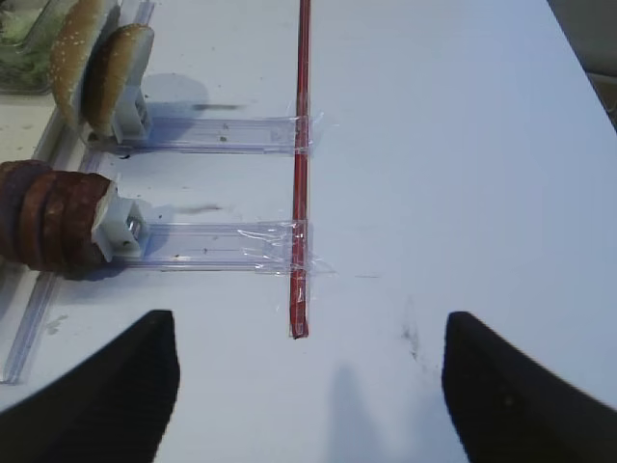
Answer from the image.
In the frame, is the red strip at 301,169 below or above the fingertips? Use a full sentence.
The red strip at 301,169 appears above the fingertips in the frame.
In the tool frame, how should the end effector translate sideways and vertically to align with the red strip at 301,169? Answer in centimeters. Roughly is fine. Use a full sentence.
The alignment correction needed for the red strip at 301,169 in gripper coordinates is 1 cm left and 3 cm down.
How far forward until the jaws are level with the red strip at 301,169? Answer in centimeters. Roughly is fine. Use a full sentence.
The gripper's remaining advance to be level with the red strip at 301,169 is 26 cm.
